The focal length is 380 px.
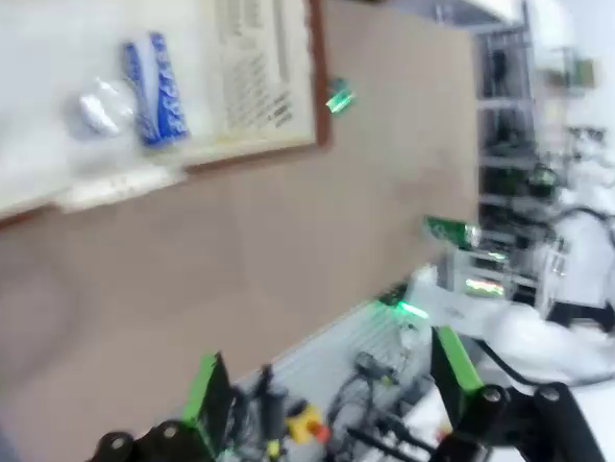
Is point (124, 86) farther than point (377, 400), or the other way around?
point (377, 400)

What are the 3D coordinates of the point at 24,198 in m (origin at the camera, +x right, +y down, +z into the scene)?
(-0.306, -0.036, 0.329)

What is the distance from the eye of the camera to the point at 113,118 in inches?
15.14

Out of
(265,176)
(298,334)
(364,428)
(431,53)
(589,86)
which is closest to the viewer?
(265,176)

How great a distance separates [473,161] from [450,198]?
0.550 feet

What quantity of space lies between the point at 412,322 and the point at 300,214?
62.2cm

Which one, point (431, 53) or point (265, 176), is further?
point (431, 53)

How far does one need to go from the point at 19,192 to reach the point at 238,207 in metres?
0.292

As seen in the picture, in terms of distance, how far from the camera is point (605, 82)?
2460 mm

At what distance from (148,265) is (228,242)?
120 mm

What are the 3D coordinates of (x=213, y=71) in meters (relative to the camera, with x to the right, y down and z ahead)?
(-0.121, -0.204, 0.446)

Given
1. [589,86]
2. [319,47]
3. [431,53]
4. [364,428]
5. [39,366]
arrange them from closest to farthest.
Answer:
[319,47] < [39,366] < [431,53] < [364,428] < [589,86]

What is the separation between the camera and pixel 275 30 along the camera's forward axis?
0.346 meters

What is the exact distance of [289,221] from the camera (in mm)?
587

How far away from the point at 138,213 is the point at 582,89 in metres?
3.118

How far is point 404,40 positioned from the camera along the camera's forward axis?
70.8 centimetres

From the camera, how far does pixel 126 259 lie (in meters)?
0.425

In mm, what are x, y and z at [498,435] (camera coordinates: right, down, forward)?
(52, 56, 84)

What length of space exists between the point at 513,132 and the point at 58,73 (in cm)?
337.1

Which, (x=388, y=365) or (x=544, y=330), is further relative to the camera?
(x=388, y=365)

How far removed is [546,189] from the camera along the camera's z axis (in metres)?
0.829

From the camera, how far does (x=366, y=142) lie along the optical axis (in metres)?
0.678

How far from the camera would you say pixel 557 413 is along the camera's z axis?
7.9 centimetres
